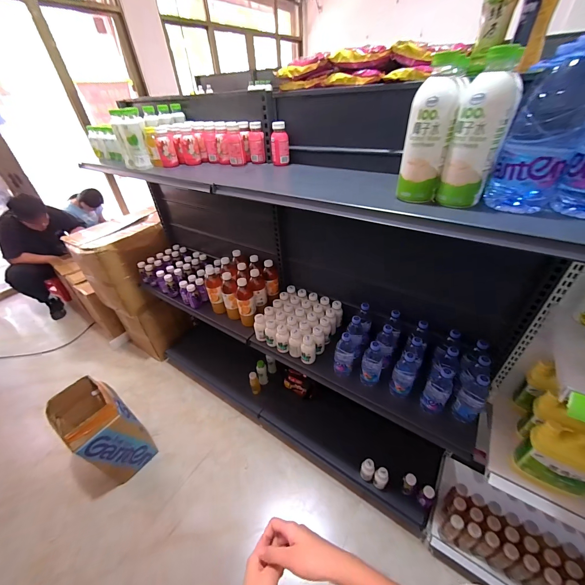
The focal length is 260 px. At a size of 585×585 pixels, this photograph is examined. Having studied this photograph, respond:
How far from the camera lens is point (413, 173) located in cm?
55.2

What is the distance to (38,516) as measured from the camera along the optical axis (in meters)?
1.342

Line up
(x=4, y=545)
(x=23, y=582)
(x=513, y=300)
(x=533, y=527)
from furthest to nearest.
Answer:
(x=4, y=545)
(x=23, y=582)
(x=533, y=527)
(x=513, y=300)

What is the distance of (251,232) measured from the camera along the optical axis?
1297 mm

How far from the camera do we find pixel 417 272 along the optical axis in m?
1.017

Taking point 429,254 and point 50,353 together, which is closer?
point 429,254

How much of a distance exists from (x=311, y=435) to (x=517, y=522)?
0.911 m

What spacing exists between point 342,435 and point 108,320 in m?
1.941

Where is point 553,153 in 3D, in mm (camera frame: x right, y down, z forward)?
(444, -237, 451)

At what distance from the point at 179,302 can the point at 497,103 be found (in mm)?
1506

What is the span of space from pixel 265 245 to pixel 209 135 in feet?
1.596

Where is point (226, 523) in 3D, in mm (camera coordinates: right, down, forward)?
(-324, 1124, 1287)

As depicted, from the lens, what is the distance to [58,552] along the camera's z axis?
3.975ft

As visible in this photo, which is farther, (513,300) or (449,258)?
(449,258)

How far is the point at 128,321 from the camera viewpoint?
196.9 cm

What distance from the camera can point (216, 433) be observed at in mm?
1597

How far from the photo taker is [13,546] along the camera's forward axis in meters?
1.261

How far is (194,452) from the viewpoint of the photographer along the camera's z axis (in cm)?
152.5

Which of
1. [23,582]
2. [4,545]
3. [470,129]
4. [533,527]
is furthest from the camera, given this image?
[4,545]

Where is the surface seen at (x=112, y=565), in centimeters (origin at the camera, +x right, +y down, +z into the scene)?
(-78.7, 119.2, 115.3)

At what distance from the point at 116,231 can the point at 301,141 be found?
1.490 metres

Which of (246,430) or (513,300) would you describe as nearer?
(513,300)

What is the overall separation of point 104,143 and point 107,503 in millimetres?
1748
